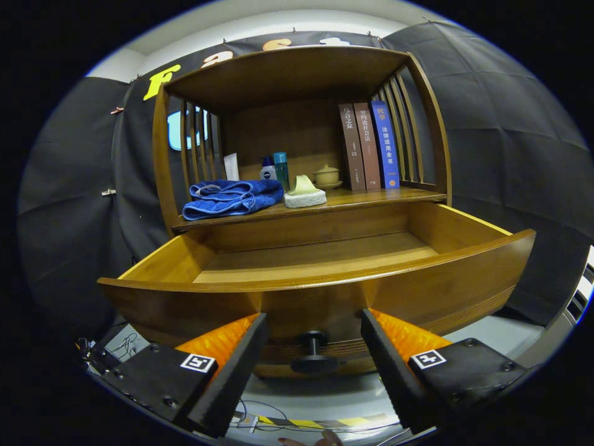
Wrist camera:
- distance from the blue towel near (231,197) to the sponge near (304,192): 14.3 cm.
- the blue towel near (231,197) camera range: 37.5 cm.
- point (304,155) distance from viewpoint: 61.9 cm.
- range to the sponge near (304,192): 34.1 cm.
